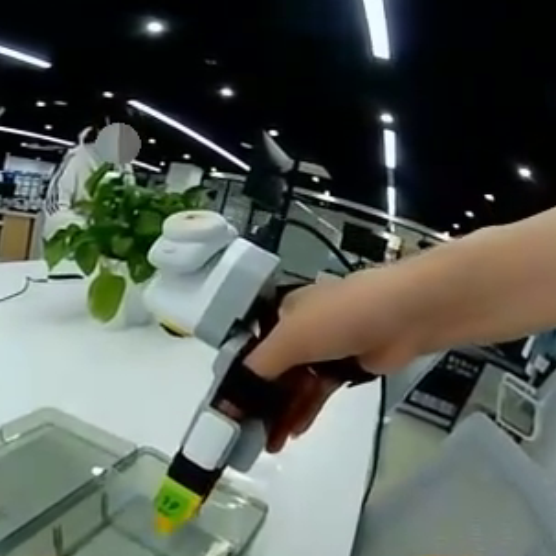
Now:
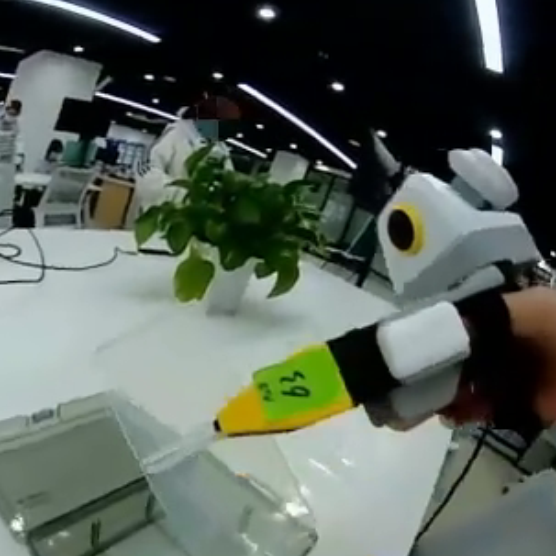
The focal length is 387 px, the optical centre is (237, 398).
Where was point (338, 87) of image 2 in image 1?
[227, 92]
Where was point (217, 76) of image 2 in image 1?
[107, 95]
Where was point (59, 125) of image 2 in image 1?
out of view
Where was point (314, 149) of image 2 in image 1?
[207, 157]
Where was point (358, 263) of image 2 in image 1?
hidden
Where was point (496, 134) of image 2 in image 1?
[387, 119]
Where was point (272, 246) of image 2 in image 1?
hidden
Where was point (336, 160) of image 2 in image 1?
[230, 165]
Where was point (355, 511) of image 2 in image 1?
[297, 484]
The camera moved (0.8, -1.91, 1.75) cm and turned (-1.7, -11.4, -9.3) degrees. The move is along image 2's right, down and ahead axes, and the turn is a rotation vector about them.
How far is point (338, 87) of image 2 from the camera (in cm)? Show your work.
In image 1: (227, 92)
Lens distortion: too large to triangulate
Depth by eye ≈ 337.8 cm
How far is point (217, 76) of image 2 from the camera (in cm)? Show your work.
In image 1: (107, 95)
Lens distortion: too large to triangulate
Depth by eye ≈ 388.2 cm
